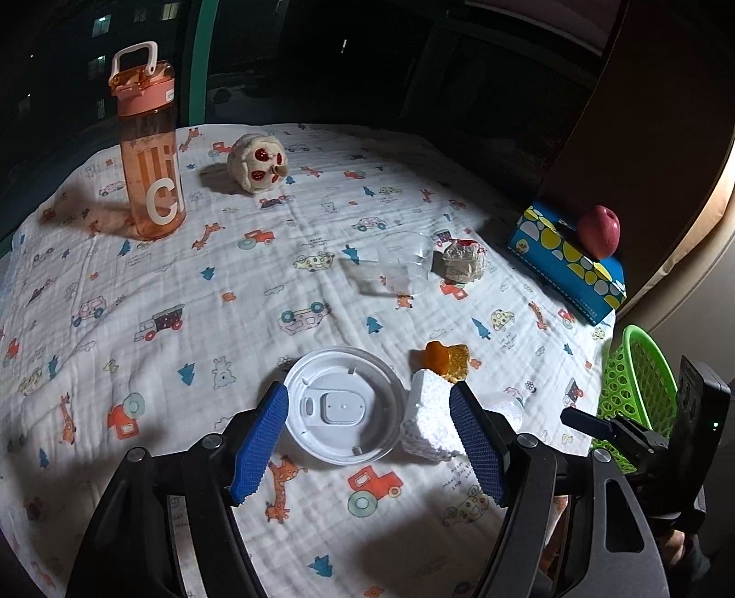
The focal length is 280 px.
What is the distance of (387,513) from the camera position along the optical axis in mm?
169

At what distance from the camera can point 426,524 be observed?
0.551ft

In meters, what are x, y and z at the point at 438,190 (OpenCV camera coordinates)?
(0.141, -0.245, 0.515)

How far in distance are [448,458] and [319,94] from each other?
71.1cm

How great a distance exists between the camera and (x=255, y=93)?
0.409 meters

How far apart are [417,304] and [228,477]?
10.46 inches

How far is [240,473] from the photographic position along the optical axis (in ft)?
0.215

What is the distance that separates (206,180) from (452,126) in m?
0.680

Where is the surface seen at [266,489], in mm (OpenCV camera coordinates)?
(-70, 123, 162)

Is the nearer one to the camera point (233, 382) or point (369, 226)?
point (233, 382)

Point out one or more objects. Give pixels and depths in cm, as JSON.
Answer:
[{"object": "printed cloth", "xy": [138, 285], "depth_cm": 22.7}]

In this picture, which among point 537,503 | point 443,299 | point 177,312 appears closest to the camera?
point 537,503

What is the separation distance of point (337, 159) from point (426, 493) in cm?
55.4

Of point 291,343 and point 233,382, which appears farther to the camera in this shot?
point 291,343

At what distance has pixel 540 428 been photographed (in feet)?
0.775

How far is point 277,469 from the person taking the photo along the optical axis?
6.80 inches

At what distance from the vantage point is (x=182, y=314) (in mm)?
226

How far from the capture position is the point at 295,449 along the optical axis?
185 mm
